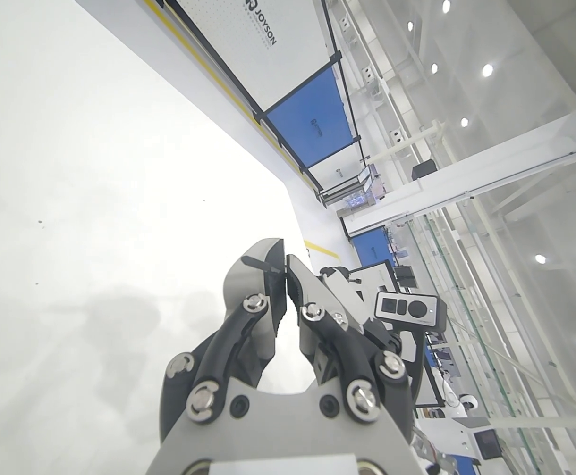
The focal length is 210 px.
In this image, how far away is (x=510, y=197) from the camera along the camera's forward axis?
3160 millimetres

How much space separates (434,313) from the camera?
21.3cm

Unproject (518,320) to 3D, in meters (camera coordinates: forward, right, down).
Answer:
(3.582, 3.831, 1.384)

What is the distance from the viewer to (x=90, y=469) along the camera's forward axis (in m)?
0.138

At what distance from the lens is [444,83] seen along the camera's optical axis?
11.566 ft

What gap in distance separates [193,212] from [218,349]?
278 mm

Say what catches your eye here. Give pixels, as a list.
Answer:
- black zip tie [257,262]

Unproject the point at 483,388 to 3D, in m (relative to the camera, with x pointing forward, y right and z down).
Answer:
(3.981, 3.680, 2.859)

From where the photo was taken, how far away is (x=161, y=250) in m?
0.243

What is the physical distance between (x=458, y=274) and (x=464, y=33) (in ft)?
12.422

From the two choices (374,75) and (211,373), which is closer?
(211,373)

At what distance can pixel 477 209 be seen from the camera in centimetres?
363.7

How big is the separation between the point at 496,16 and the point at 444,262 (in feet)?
11.611

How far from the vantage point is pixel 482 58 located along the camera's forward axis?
283.0cm

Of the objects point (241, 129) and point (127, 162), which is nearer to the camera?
point (127, 162)

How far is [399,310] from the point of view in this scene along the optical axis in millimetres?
234

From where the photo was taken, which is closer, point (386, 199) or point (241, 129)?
point (241, 129)

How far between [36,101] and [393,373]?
316 millimetres
